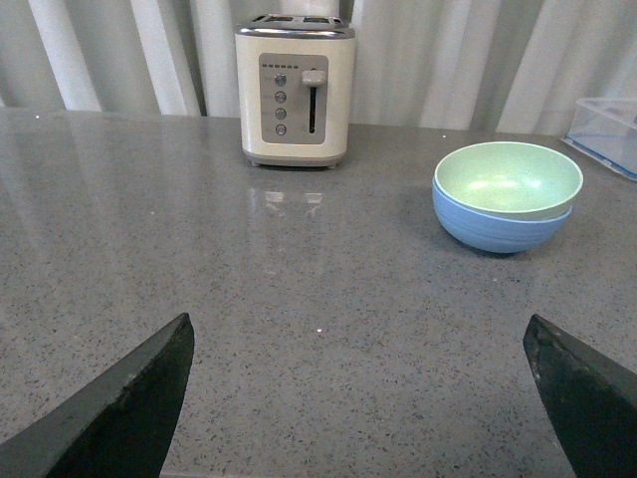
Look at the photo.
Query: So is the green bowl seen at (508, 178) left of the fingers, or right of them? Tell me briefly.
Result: Easy: right.
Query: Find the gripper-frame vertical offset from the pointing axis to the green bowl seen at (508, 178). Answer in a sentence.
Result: Move 94 mm down.
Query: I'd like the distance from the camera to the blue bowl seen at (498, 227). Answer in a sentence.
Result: It's about 365 mm away.
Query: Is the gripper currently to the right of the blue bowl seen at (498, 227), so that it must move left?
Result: No.
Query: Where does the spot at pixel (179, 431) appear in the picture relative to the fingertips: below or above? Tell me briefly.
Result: The spot at pixel (179, 431) appears below the fingertips in the picture.
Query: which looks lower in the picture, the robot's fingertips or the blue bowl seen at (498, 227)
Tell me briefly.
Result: The robot's fingertips are lower in the picture.
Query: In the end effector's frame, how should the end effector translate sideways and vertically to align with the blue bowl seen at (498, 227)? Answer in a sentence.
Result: You'd move 158 mm right and 99 mm down.
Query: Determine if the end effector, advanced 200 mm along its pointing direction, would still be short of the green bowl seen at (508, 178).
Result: Yes.
